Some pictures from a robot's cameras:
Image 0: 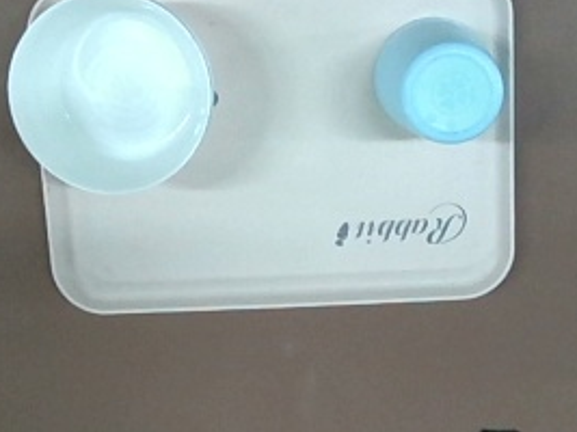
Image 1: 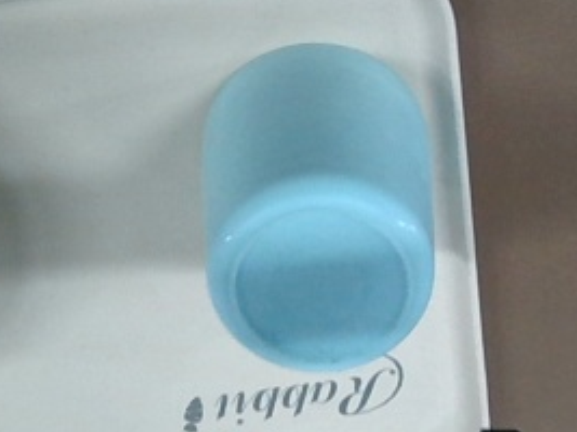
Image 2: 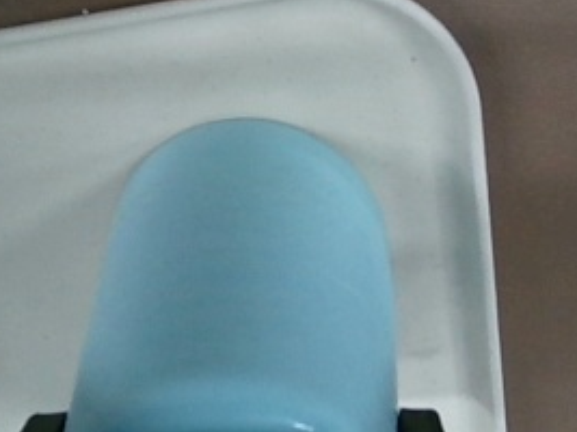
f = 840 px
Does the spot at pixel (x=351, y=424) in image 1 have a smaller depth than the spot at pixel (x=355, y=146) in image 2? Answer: No
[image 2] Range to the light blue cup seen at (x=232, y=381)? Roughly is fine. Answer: About 13 cm
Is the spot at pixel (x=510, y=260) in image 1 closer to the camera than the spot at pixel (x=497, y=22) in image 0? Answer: Yes
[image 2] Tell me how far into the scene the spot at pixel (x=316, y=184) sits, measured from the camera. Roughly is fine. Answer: About 18 cm
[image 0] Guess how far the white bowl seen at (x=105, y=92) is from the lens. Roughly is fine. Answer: About 53 cm
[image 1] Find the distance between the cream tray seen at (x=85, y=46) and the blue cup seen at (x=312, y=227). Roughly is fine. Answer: About 12 cm
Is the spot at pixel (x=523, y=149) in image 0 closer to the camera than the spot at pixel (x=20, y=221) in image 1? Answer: No
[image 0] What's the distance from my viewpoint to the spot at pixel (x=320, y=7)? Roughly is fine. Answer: About 52 cm
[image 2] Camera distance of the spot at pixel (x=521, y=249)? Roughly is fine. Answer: About 21 cm
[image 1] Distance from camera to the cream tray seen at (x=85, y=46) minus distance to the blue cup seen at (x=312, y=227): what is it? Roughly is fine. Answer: About 7 cm
